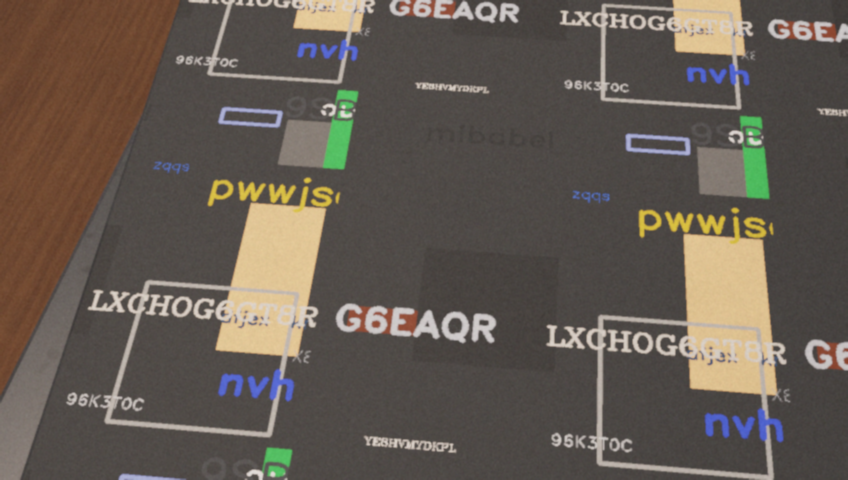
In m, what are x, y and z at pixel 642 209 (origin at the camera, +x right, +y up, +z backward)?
(0.041, 0.006, -0.218)

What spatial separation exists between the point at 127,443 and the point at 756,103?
5.39 inches

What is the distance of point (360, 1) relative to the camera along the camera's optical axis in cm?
25.3

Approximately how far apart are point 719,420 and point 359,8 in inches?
4.64

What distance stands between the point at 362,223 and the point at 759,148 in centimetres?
7.9

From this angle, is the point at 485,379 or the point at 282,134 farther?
the point at 282,134

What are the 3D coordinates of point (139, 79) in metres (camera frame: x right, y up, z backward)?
(-0.352, 0.198, -1.442)

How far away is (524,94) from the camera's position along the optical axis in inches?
9.28

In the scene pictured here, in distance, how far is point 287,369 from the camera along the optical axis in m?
0.197

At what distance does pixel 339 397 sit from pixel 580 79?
8.7 centimetres

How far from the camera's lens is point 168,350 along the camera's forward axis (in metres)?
0.200

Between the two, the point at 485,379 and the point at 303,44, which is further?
the point at 303,44

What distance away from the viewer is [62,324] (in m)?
0.278

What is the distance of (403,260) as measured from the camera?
0.692ft

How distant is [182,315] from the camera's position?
204 mm

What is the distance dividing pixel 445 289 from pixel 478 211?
0.061 ft

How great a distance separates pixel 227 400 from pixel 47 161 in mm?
1243

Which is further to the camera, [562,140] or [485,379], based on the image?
[562,140]

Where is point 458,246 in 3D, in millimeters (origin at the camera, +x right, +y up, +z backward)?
(6, -1, -213)

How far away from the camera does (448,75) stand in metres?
0.239

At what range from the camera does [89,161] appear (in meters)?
1.361
